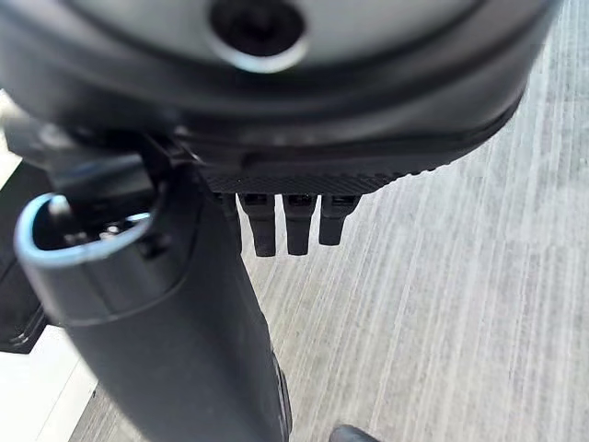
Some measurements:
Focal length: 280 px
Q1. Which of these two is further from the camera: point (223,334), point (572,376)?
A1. point (572,376)

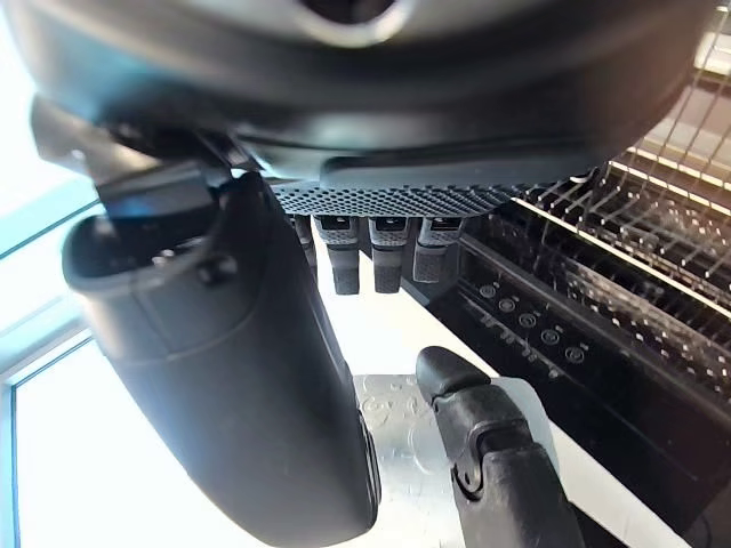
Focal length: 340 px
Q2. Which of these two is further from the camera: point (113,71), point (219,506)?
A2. point (219,506)

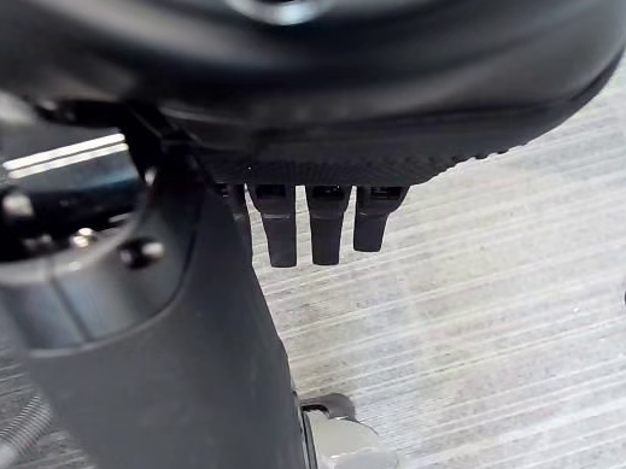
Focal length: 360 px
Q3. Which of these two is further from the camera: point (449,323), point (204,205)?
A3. point (449,323)

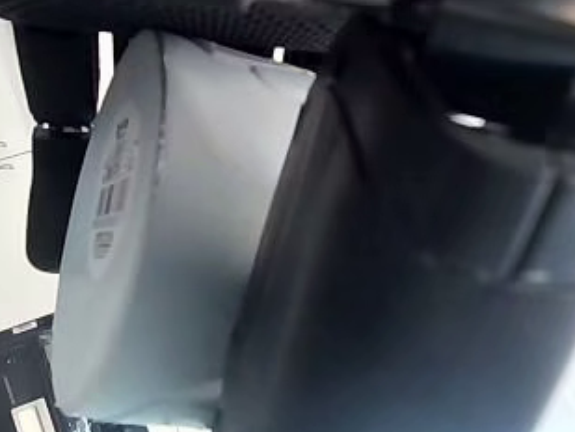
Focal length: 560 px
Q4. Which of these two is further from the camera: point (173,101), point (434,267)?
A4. point (173,101)

